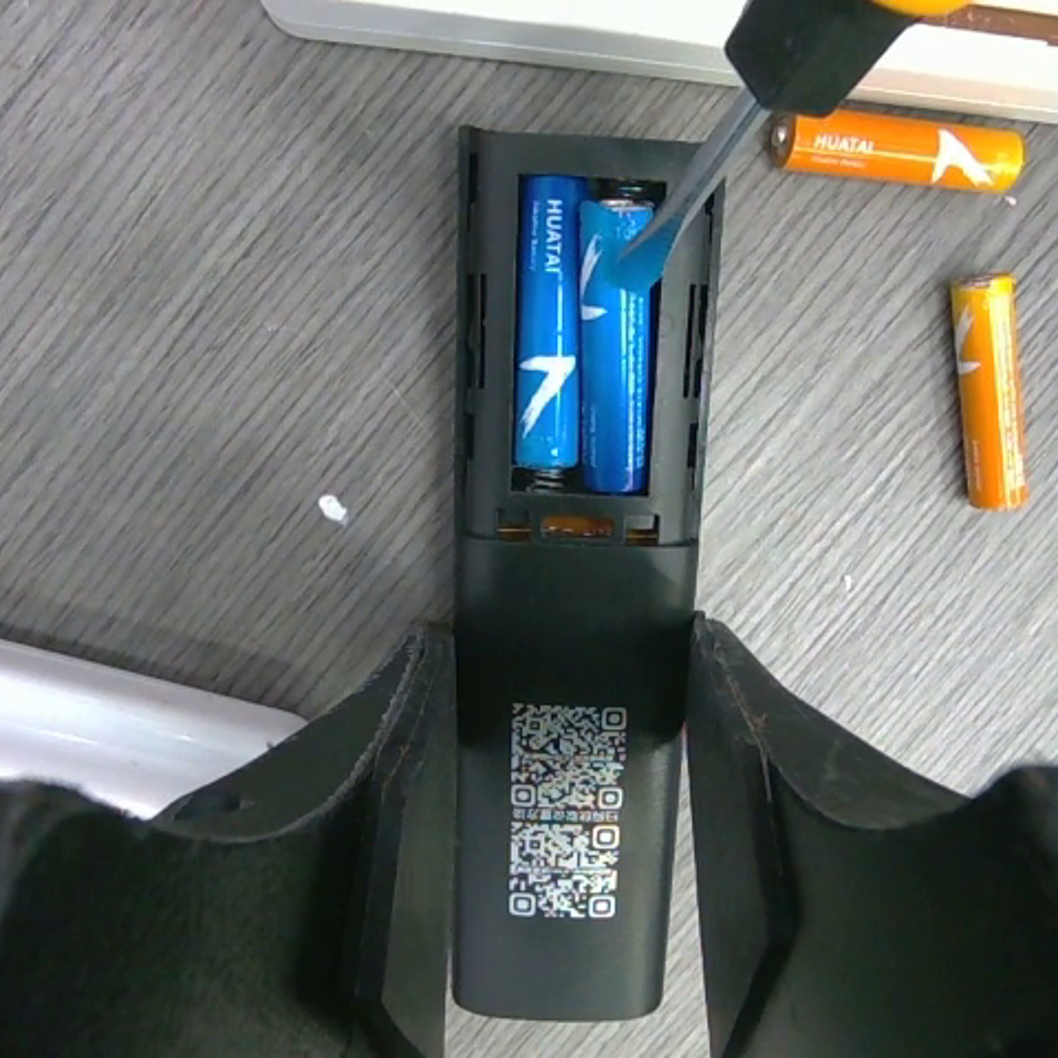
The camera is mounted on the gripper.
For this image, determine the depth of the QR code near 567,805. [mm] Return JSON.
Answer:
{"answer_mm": 144}
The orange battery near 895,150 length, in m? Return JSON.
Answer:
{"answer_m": 0.045}
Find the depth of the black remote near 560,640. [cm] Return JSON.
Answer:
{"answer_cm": 13.7}
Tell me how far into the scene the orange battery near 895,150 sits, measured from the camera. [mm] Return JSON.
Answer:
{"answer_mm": 142}
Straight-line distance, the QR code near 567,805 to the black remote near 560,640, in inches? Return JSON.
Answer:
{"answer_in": 1.2}
